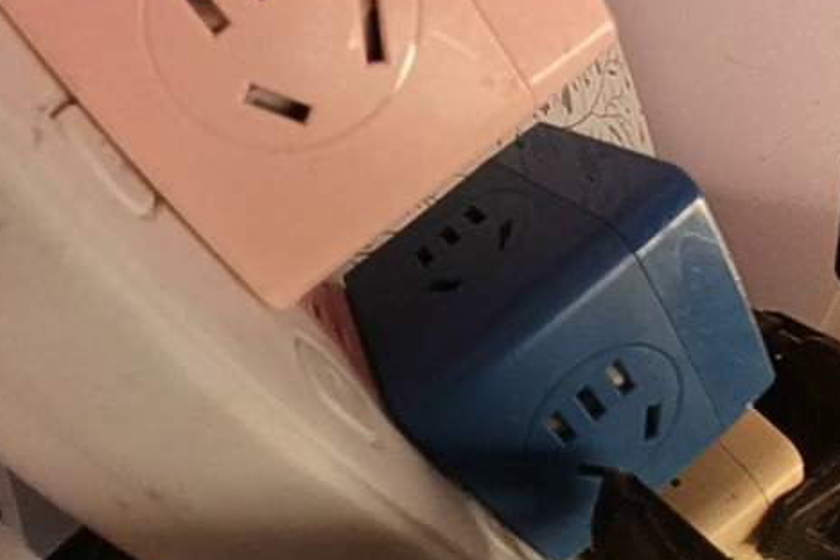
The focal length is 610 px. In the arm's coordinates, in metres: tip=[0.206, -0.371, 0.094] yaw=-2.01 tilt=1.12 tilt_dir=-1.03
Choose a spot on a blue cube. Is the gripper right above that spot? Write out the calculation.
Blue cube: at (559, 329)
Going straight down, the gripper lands at: (387, 509)
Offset right in the image: about 0.002 m
Offset up in the image: about 0.027 m
Image right, in the arm's axes = (cos(yaw), sin(yaw)) = (cos(-2.01), sin(-2.01)) = (-0.425, -0.905)
Image up, in the arm's axes = (-sin(yaw), cos(yaw)) = (0.905, -0.425)
Move = offset right * image right + offset up * image up = 0.002 * (-0.425, -0.905) + 0.027 * (0.905, -0.425) = (0.024, -0.013) m
Target = tip + move = (0.206, -0.371) + (0.024, -0.013) = (0.230, -0.384) m
Distance to move = sqrt(0.024^2 + (-0.013)^2) = 0.027 m
Lined up (within 0.02 m)? 0.027 >= 0.02, so no
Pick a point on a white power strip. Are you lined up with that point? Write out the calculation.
White power strip: at (192, 419)
Going straight down, the gripper lands at: (387, 509)
Offset right in the image: about -0.049 m
Offset up in the image: about 0.013 m
Image right, in the arm's axes = (cos(yaw), sin(yaw)) = (cos(-2.01), sin(-2.01)) = (-0.425, -0.905)
Image up, in the arm's axes = (-sin(yaw), cos(yaw)) = (0.905, -0.425)
Move = offset right * image right + offset up * image up = -0.049 * (-0.425, -0.905) + 0.013 * (0.905, -0.425) = (0.033, 0.039) m
Target = tip + move = (0.206, -0.371) + (0.033, 0.039) = (0.239, -0.332) m
Distance to move = sqrt(0.033^2 + 0.039^2) = 0.051 m
Lined up (within 0.02 m)? 0.051 >= 0.02, so no
